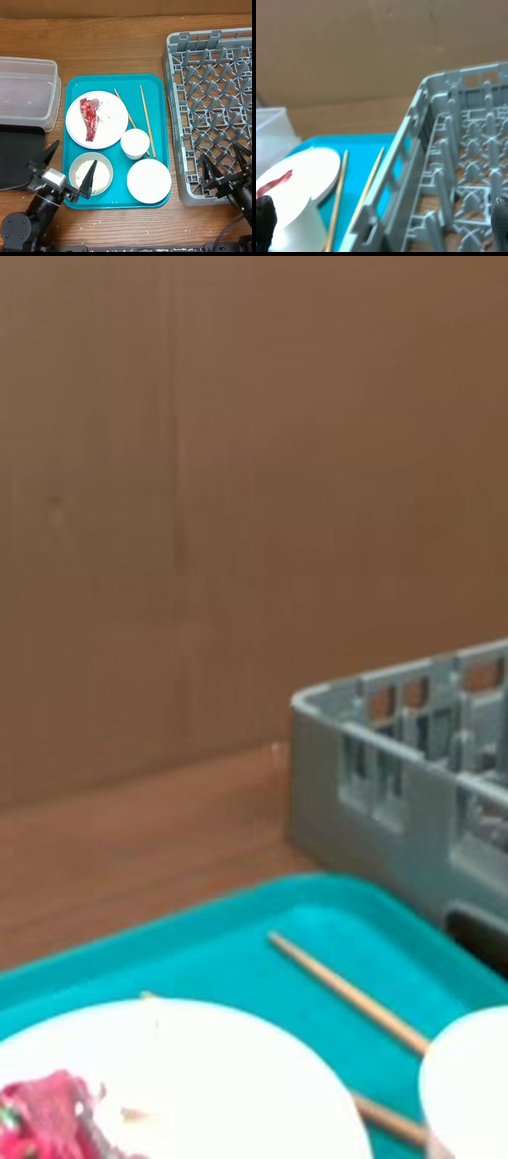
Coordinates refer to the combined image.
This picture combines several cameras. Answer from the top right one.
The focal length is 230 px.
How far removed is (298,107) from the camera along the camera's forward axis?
89.9 centimetres

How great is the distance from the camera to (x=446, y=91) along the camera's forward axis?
1.482 feet

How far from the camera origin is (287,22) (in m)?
0.701

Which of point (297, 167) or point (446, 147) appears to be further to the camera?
point (297, 167)

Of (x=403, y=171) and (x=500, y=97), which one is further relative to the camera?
(x=500, y=97)

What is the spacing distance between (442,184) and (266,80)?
87.0cm

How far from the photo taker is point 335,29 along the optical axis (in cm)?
64.5

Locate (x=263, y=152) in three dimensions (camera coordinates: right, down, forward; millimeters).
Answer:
(-260, 58, 500)

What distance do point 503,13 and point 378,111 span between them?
0.368 metres

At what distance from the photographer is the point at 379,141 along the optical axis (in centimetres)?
47.9

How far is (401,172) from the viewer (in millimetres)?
285

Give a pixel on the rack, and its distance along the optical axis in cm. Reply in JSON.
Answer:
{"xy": [497, 154], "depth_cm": 24.9}

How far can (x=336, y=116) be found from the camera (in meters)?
0.696

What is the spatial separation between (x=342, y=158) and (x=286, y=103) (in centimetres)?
56.1

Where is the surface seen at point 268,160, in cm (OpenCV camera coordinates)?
(-25.7, 7.8, 51.2)

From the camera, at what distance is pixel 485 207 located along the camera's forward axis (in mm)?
265

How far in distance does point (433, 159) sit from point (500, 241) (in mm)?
293

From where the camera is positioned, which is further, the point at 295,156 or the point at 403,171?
the point at 295,156

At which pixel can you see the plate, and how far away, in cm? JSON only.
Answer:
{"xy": [297, 178], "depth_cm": 43.0}

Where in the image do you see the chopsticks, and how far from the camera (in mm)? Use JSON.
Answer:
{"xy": [338, 194], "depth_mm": 371}
